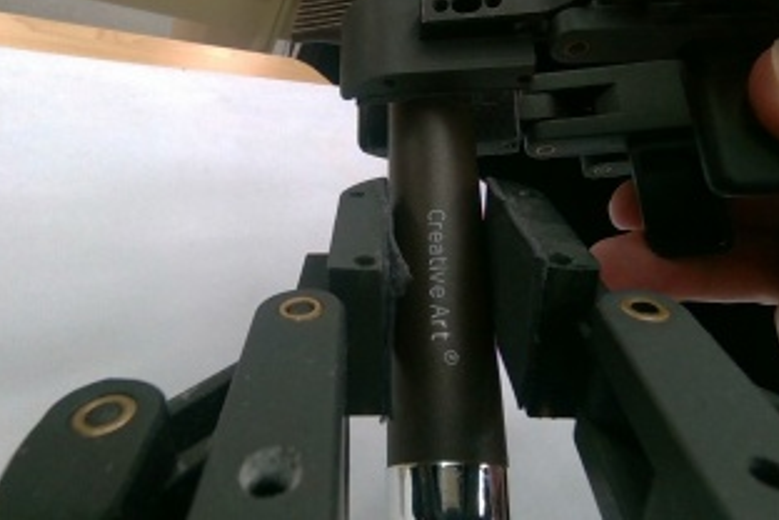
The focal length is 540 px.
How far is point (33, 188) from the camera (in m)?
0.222
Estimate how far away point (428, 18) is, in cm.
9.2
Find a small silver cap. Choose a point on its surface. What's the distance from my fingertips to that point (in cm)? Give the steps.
Where the fingertips would meet: at (430, 229), depth ≈ 11.2 cm
Small silver cap: at (443, 488), depth ≈ 7.8 cm
Ahead = object depth − fingertip depth = 7.8 − 11.2 = -3.4 cm
Right of the fingertips ≈ -0.1 cm
Down from the fingertips ≈ 3.7 cm
Straight-line distance = √(ahead² + right² + down²) = √((-3.4)² + (-0.1)² + 3.7²) = 5.0 cm
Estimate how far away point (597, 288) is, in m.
0.076
